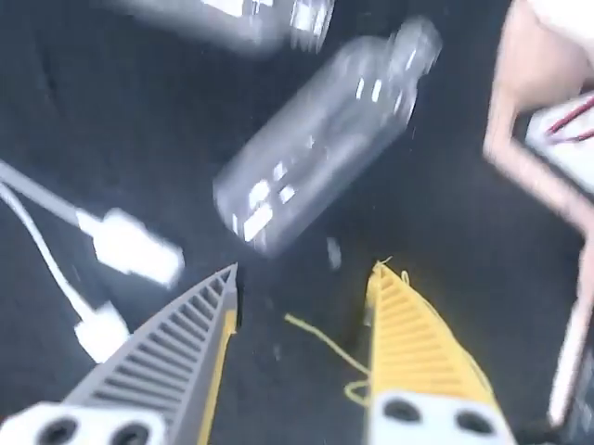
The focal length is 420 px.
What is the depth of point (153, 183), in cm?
21.6
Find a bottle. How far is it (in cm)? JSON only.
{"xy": [355, 106], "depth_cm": 20.9}
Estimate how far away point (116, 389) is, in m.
0.083
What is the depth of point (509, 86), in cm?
19.3
